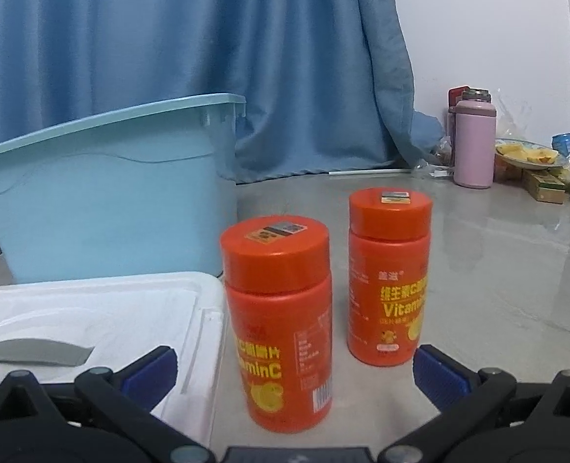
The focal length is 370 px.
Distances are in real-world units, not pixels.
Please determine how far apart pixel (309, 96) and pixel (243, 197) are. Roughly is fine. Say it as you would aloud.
Twenty-nine centimetres

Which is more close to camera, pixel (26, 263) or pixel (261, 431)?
Pixel (261, 431)

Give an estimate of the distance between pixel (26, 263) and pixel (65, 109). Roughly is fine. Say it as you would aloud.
Fifty-nine centimetres

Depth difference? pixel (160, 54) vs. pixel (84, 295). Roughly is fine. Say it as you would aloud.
Thirty-six centimetres

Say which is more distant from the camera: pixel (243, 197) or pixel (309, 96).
Pixel (309, 96)

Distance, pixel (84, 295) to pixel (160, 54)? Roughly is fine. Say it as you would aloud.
Fifty-seven centimetres

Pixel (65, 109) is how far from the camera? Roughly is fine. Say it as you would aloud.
Seventy-four centimetres

